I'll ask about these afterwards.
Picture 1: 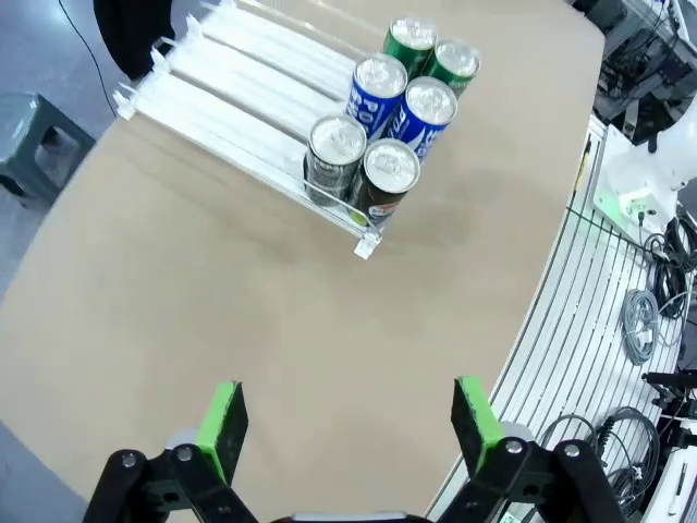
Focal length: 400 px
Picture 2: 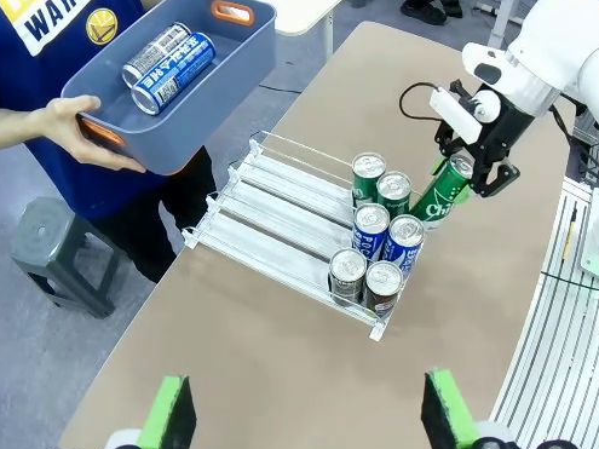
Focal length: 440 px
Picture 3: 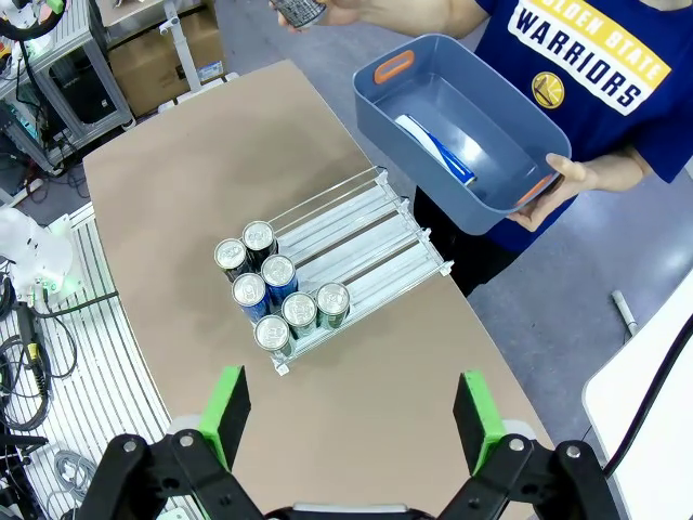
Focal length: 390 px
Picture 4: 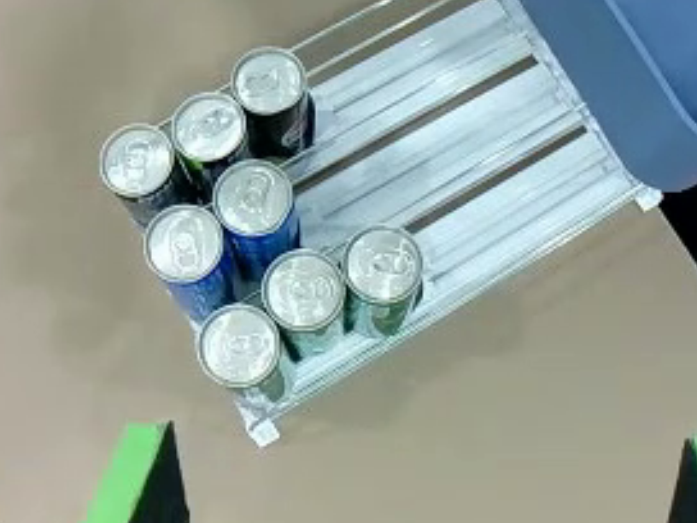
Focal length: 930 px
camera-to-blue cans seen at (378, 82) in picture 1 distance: 33.7 centimeters
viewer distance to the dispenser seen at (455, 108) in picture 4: 75.3 centimeters
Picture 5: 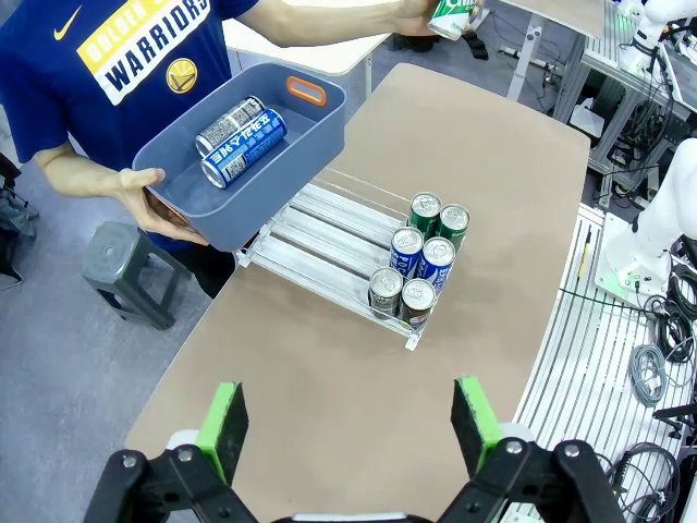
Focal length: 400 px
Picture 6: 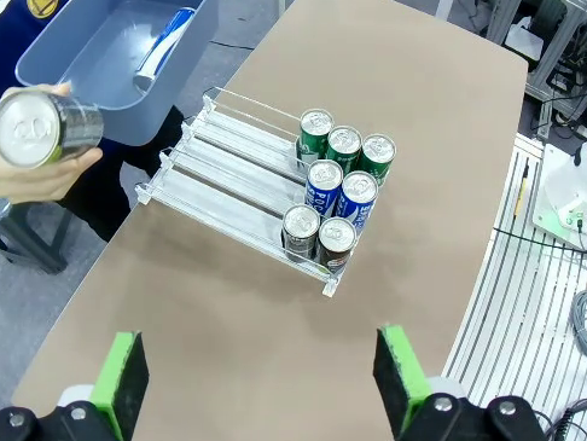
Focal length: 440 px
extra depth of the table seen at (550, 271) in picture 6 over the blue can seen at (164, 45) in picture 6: 32.8 centimeters
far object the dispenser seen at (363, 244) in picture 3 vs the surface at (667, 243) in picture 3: the surface at (667, 243) in picture 3
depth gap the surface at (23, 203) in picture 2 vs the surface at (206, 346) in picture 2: 125.2 centimeters
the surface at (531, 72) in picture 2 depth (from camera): 43.6 centimeters
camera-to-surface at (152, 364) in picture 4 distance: 70.5 centimeters
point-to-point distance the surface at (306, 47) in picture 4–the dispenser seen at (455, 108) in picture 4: 13.8 centimeters
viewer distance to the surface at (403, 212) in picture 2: 67.1 centimeters
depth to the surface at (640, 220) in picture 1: 65.0 centimeters
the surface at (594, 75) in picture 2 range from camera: 39.4 centimeters
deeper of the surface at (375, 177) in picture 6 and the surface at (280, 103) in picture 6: the surface at (280, 103) in picture 6
